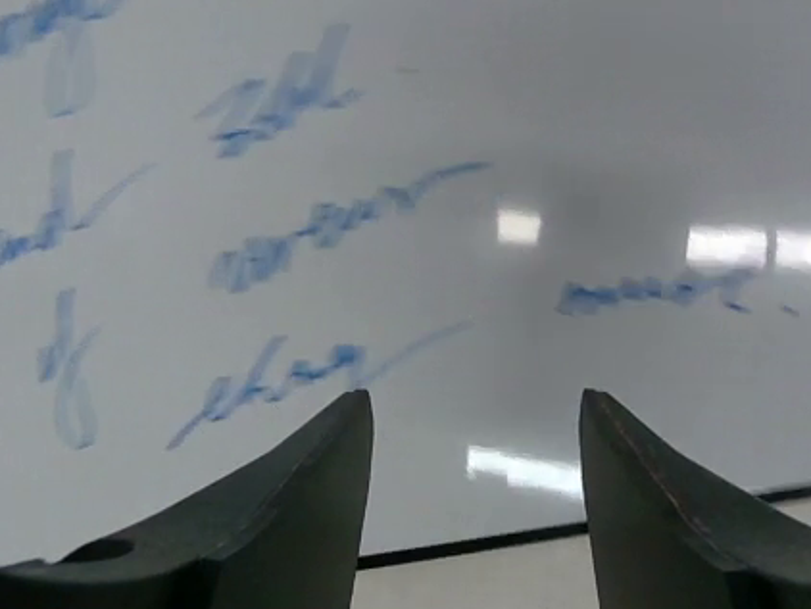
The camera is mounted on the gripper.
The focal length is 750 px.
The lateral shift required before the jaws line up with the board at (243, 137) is 0.086 meters to the left.
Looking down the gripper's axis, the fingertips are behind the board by 0.148 meters.
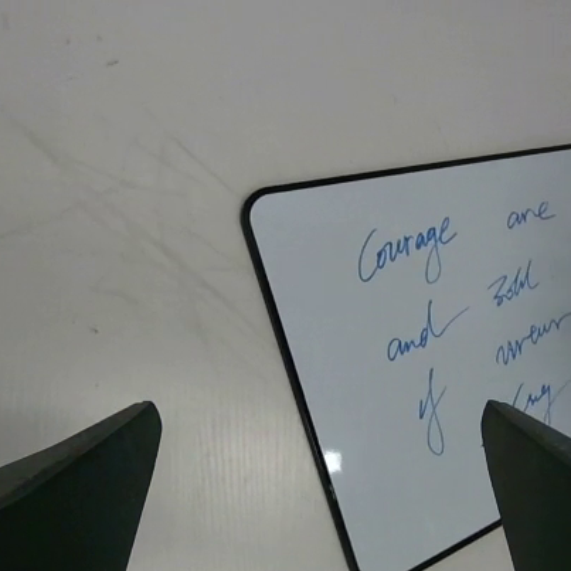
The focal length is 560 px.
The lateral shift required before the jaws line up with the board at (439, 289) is 0.095 meters to the right.
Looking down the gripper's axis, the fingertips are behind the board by 0.245 meters.
